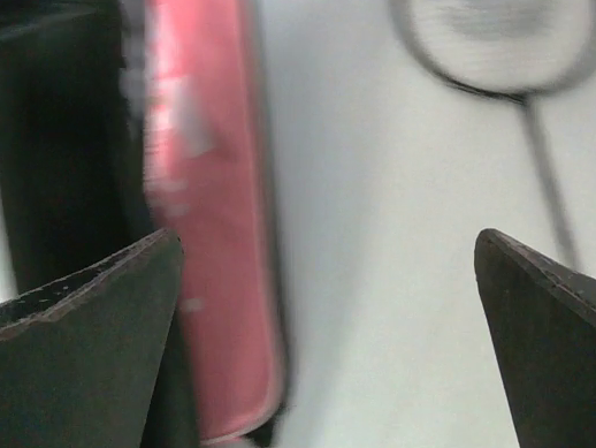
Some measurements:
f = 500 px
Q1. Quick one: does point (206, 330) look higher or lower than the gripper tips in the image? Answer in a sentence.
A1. Point (206, 330) is lower in the image.

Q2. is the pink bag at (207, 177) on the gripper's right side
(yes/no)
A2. no

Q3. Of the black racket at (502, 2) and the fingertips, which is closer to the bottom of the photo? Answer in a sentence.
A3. The fingertips are nearer the bottom of the photo than the black racket at (502, 2).

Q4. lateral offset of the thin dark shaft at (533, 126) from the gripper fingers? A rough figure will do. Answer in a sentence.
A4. The lateral move that lines the hand up with the thin dark shaft at (533, 126) is 183 mm to the right.

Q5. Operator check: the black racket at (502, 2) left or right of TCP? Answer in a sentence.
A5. To reach the black racket at (502, 2), the hand has to go right.

